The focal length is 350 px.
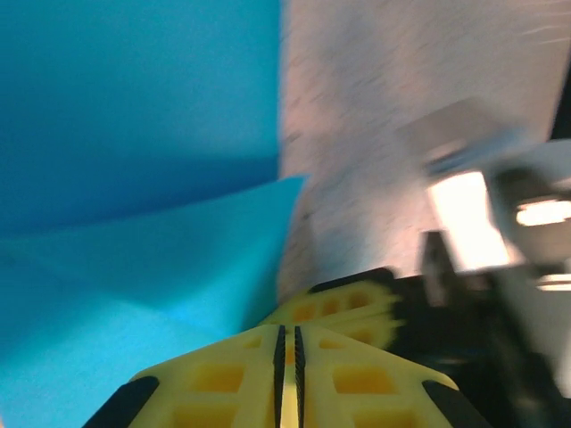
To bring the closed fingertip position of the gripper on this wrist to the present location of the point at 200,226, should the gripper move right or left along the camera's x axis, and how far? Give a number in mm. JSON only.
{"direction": "left", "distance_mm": 30}

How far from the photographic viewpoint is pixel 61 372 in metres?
0.094

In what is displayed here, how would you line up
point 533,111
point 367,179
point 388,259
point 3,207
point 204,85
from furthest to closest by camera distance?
point 533,111, point 388,259, point 367,179, point 204,85, point 3,207

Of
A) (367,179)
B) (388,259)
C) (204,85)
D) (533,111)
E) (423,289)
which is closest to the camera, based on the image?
(204,85)

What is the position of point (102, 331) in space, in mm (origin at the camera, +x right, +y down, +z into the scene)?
(-53, 34, 100)

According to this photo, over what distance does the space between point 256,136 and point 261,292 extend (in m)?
0.065

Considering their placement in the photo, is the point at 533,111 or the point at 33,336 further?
the point at 533,111

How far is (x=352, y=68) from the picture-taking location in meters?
0.154

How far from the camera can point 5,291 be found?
8.1 cm

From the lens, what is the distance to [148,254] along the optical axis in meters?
0.105

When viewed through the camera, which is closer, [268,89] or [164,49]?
[164,49]

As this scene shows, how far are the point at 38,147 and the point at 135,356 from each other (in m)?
0.068

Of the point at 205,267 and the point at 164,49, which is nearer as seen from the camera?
the point at 164,49

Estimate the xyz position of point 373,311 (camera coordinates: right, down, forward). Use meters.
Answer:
(0.032, 0.036, 0.127)

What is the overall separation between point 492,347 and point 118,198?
0.118 meters

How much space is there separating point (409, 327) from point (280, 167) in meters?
0.074

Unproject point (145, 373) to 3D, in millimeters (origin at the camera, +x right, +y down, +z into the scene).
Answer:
(-26, 30, 65)

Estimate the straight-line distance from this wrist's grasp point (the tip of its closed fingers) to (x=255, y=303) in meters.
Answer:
0.054

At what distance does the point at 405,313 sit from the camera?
122 millimetres

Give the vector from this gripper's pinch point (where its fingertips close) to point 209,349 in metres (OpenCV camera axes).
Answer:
(-0.018, -0.005, -0.019)

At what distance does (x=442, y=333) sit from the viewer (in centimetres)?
11.0

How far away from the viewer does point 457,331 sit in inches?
4.29

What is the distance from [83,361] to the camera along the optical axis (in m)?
0.098

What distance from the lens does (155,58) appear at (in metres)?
0.093

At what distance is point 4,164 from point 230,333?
0.095m

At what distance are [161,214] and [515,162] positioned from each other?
0.093m

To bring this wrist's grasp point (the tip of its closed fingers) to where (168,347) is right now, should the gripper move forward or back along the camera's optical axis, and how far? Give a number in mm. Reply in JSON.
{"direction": "forward", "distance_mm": 25}
